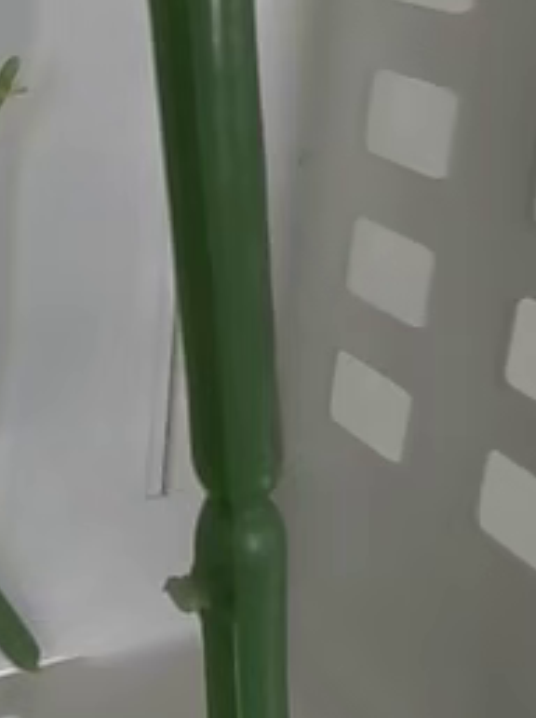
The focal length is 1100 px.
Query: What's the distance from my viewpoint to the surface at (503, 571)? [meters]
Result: 0.167 metres.
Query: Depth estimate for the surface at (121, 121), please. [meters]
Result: 0.169 metres.
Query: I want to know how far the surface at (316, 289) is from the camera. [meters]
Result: 0.194 metres.
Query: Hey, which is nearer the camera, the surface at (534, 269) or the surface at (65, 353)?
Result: The surface at (534, 269).
